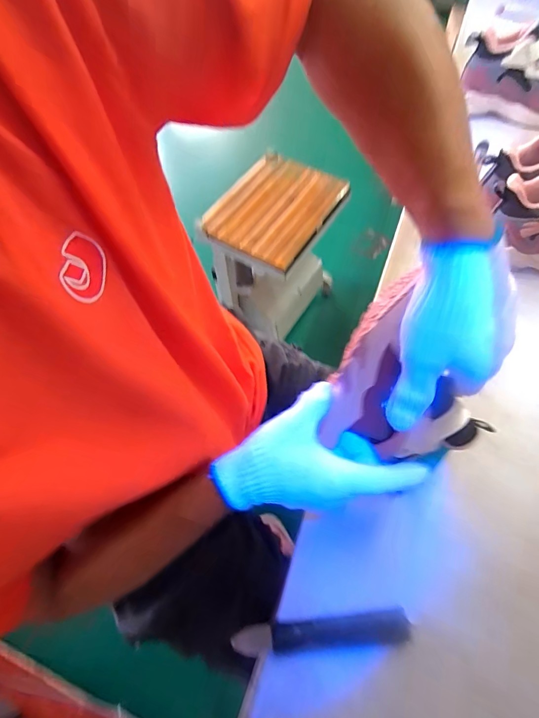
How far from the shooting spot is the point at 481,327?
276 millimetres

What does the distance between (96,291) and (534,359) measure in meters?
0.53

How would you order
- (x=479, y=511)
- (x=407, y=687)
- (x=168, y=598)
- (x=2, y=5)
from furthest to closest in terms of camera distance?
1. (x=168, y=598)
2. (x=479, y=511)
3. (x=407, y=687)
4. (x=2, y=5)

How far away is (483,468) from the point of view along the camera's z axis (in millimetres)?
434

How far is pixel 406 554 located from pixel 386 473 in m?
0.13

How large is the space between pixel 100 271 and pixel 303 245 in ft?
2.62

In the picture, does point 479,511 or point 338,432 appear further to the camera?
point 479,511

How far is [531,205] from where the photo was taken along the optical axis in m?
0.49

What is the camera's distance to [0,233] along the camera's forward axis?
0.19 meters

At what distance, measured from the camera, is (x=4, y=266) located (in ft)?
0.64

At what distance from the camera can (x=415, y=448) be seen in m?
0.38

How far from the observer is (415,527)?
1.347ft

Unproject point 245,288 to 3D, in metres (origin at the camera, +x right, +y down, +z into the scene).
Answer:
(-0.076, -0.218, 1.163)

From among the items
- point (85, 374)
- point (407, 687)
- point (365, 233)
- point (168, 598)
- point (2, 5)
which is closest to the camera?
point (2, 5)

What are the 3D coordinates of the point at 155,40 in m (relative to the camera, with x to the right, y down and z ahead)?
(-0.068, -0.191, 0.225)

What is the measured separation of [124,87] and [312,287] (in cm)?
122.8

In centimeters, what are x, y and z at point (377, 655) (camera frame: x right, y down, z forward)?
(10.2, 28.0, 35.5)

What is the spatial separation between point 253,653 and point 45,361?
0.33 meters

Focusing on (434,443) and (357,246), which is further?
(357,246)

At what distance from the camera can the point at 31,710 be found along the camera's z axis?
81.8cm

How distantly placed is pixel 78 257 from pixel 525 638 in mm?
506

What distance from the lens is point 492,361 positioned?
29.1 centimetres

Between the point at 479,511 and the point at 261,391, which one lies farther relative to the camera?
the point at 261,391
